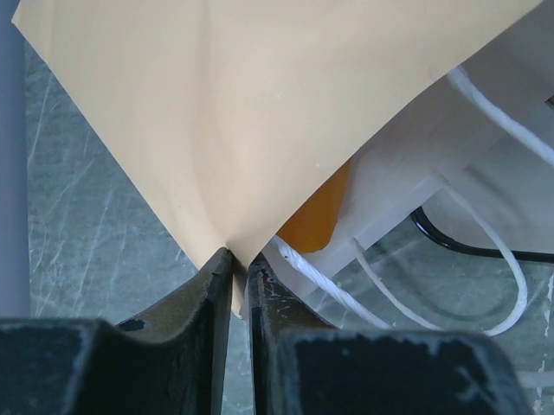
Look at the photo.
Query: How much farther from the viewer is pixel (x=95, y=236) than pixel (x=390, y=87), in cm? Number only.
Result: 26.4
